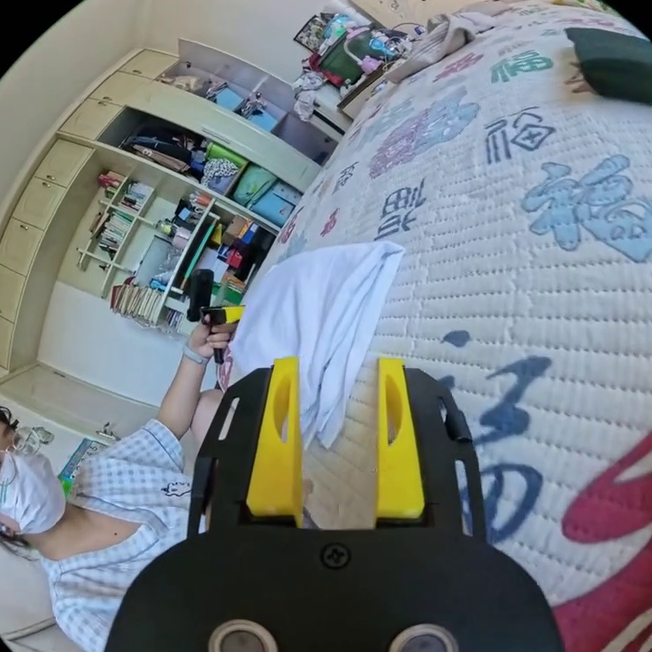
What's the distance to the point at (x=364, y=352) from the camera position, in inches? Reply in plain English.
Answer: The z-distance from the camera to the point at (x=364, y=352) is 7.5 in.
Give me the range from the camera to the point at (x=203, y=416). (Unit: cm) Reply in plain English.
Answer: Looking through the camera, the point at (x=203, y=416) is about 52.8 cm away.
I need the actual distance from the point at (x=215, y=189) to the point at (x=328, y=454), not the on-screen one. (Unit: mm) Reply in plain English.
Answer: From the point at (x=215, y=189) to the point at (x=328, y=454) it is 2412 mm.
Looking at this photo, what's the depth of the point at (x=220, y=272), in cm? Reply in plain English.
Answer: Looking through the camera, the point at (x=220, y=272) is about 225.1 cm away.
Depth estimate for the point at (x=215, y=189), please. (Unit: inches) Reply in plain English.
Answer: The depth of the point at (x=215, y=189) is 76.4 in.
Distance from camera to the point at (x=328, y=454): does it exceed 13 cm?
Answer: Yes.
